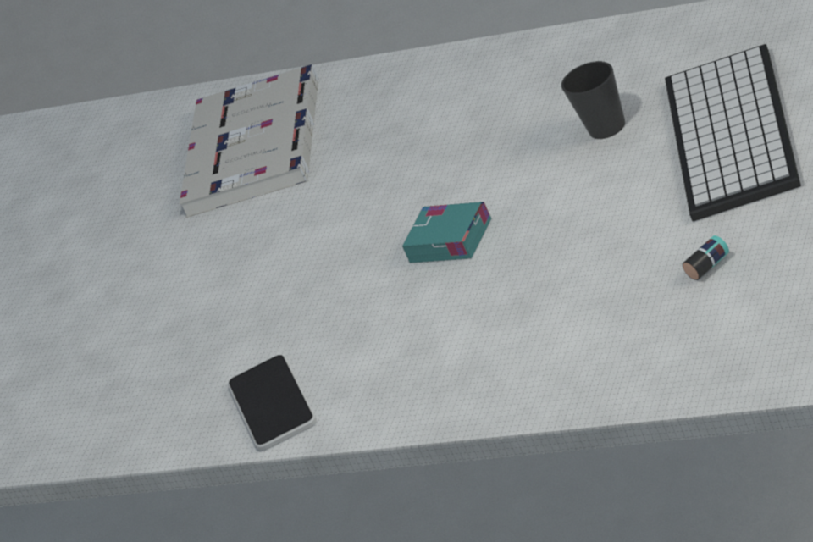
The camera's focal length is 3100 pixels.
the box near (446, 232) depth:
3.65 m
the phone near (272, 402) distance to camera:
3.55 m
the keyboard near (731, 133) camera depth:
3.62 m
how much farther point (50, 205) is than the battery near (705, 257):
0.67 m
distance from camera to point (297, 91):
4.06 m
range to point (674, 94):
3.73 m
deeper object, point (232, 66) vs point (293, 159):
point (232, 66)
